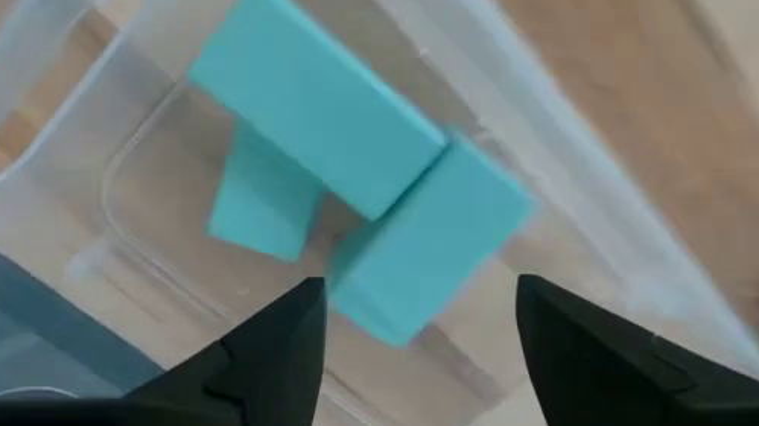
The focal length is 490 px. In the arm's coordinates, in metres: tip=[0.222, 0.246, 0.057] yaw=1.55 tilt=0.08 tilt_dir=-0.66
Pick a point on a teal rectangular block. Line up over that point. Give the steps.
Teal rectangular block: at (403, 263)
Spot straight below the gripper: (424, 232)
Offset right in the image ≈ -0.006 m
Offset up in the image ≈ -0.010 m
Image right, in the arm's axes = (cos(yaw), sin(yaw)) = (cos(1.55), sin(1.55)) = (0.021, 1.000)
Image up, in the arm's axes = (-sin(yaw), cos(yaw)) = (-1.000, 0.021)
Move = offset right · image right + offset up · image up = -0.006 · (0.021, 1.000) + (-0.010) · (-1.000, 0.021) = (0.010, -0.006) m
Goal = tip + move = (0.222, 0.246) + (0.010, -0.006) = (0.232, 0.240) m
Length of the move = √(0.010² + (-0.006)²) = 0.012 m
Already lined up (within 0.02 m)? 0.012 < 0.02, so yes
